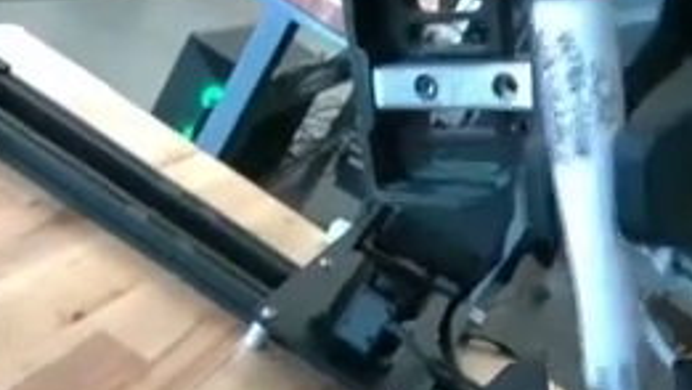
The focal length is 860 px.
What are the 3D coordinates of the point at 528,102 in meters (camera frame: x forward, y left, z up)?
(0.186, -0.040, 0.020)

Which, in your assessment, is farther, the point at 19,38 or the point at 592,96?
the point at 19,38

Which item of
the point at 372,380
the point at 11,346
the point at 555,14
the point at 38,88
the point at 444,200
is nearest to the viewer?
the point at 555,14

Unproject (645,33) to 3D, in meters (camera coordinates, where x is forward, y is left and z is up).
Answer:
(0.139, -0.050, 0.027)

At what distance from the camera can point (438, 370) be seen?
0.61 metres

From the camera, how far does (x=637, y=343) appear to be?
10.2 centimetres

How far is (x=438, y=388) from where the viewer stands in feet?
2.01

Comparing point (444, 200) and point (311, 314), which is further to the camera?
point (311, 314)

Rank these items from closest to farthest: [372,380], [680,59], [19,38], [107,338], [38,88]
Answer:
[680,59], [107,338], [372,380], [38,88], [19,38]

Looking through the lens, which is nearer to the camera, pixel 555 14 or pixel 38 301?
pixel 555 14

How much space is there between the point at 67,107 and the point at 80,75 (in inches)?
3.07

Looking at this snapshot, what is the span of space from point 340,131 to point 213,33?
31.81 inches

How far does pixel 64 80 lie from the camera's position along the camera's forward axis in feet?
2.54

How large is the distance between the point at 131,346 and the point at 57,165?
0.16m

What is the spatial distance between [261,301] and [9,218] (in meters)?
0.16

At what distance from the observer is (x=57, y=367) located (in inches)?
19.30

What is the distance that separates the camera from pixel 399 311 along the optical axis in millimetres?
582

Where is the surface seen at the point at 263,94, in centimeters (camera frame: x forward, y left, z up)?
(181.0, 15.2, 19.9)

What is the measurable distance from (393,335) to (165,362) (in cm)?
14.9

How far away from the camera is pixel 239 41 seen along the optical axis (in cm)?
219.2

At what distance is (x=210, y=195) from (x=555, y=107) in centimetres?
65.5

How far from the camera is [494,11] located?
193 mm

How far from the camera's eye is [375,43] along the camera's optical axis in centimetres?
20.9
